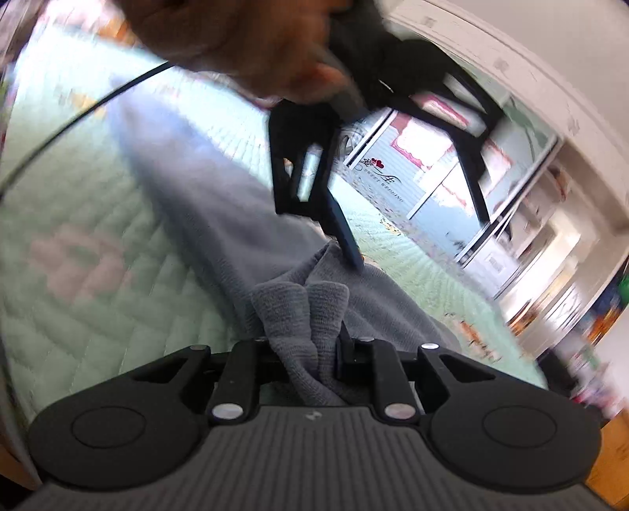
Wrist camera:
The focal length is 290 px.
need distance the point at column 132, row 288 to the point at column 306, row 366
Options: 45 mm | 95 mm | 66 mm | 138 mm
95 mm
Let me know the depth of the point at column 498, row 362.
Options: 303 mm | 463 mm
463 mm
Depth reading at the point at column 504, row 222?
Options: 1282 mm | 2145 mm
2145 mm
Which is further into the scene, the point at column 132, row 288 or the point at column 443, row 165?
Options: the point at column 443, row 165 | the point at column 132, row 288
the point at column 443, row 165
